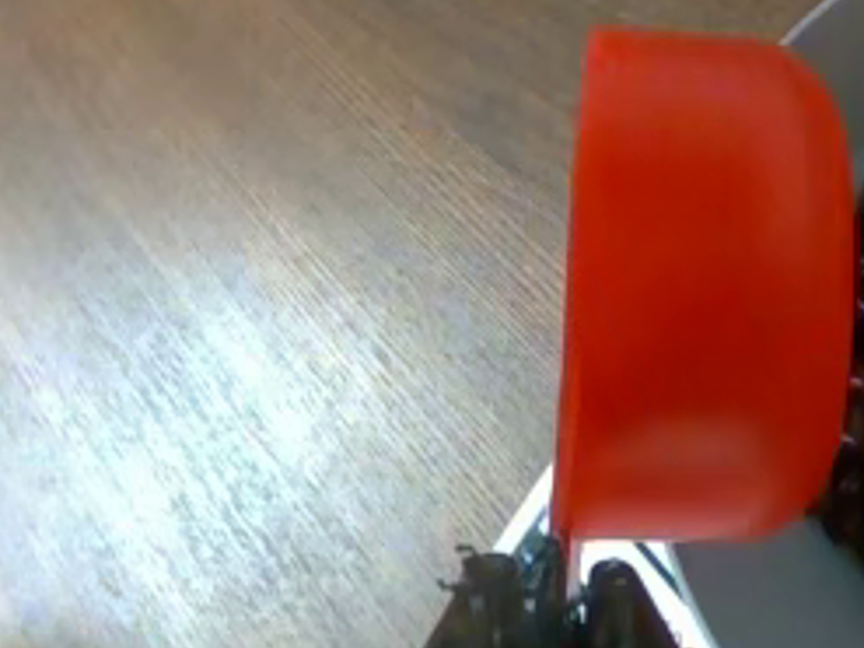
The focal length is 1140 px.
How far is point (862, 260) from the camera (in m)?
0.18
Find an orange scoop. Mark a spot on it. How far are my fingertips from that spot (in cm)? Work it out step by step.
Where the fingertips would meet: at (568, 616), depth ≈ 9.5 cm
Orange scoop: at (708, 257), depth ≈ 10.6 cm
Forward = object depth - fingertip depth = 10.6 - 9.5 = 1.1 cm
Right of the fingertips ≈ 1.3 cm
Down from the fingertips ≈ -2.9 cm
Total distance = √(forward² + right² + down²) = √(1.1² + 1.3² + (-2.9)²) = 3.4 cm
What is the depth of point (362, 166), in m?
0.33
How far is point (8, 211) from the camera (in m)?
0.43
